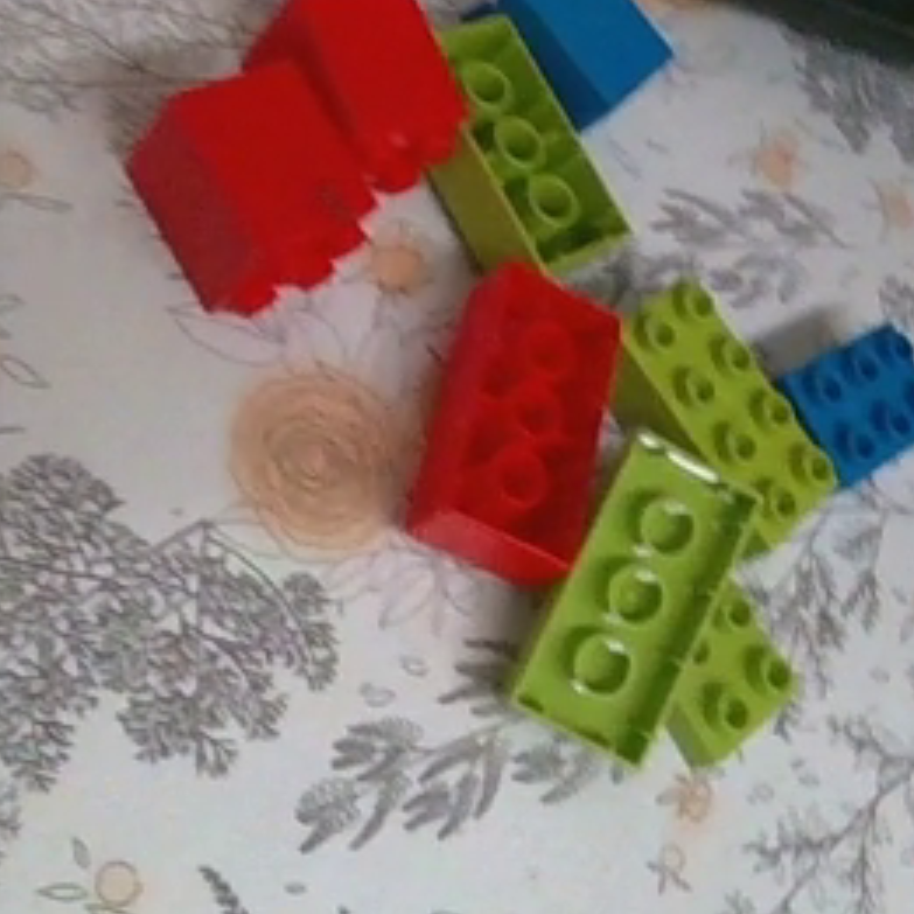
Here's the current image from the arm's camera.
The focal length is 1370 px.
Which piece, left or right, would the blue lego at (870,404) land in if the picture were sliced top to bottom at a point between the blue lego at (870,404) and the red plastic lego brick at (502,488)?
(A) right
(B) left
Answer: (A)
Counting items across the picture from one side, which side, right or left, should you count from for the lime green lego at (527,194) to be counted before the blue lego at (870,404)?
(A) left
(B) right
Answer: (A)
